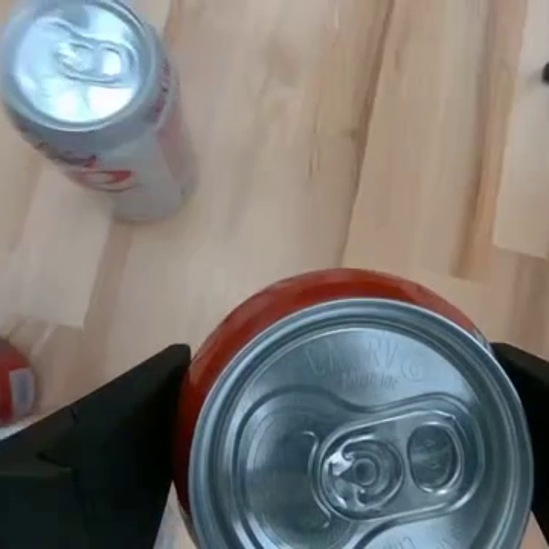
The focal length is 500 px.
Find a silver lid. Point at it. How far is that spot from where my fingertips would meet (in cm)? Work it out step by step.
Where the fingertips would meet: at (345, 362), depth ≈ 10.9 cm
Silver lid: at (360, 450), depth ≈ 7.7 cm
Ahead = object depth - fingertip depth = 7.7 - 10.9 = -3.2 cm
Right of the fingertips ≈ -0.1 cm
Down from the fingertips ≈ 0.8 cm
Total distance = √(ahead² + right² + down²) = √((-3.2)² + (-0.1)² + 0.8²) = 3.3 cm
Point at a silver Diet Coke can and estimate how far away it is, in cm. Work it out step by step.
Position in the image: (86, 75)
Edges: (15, 126), (178, 91)
Apparent size = √((178 - 15)² + (126 - 91)²) = 167 px
Physical size ≈ 5.9 cm
Depth = focal length × physical size / apparent size = 500 × 5.9 / 167 = 17.7 cm
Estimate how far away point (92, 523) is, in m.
0.064
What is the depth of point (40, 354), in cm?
27.4
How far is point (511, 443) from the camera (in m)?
0.079
